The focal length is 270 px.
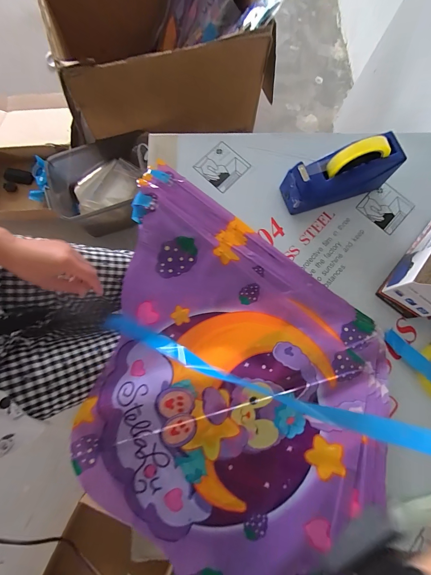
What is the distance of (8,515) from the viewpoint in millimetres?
726

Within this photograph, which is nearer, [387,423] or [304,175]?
[387,423]

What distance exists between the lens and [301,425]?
1.525ft

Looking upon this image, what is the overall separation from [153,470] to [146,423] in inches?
3.14

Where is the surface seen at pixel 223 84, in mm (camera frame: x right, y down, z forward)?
(23, -591, 765)

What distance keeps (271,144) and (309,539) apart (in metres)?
0.724

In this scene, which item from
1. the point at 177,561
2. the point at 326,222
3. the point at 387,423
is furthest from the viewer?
the point at 326,222

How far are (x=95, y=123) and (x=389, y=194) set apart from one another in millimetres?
910

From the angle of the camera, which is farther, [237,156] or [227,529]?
[237,156]

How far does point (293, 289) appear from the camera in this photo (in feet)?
1.668

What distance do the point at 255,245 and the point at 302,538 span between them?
0.487 m

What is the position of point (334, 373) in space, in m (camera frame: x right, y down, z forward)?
(0.209, 0.151, 0.472)

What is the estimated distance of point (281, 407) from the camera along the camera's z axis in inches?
18.57

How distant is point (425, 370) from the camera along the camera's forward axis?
48.4 cm

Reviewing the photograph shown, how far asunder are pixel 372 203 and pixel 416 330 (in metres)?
0.270

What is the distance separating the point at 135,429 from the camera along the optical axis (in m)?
0.453

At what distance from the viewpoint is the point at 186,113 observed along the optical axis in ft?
2.807

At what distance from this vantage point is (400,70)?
1.040 meters

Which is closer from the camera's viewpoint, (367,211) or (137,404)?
(137,404)

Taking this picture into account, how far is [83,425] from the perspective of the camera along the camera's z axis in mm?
452

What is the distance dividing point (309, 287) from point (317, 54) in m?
1.328

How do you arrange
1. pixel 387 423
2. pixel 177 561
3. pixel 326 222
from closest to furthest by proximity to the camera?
pixel 387 423 → pixel 177 561 → pixel 326 222

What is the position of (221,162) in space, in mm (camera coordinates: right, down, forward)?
(13, -275, 581)
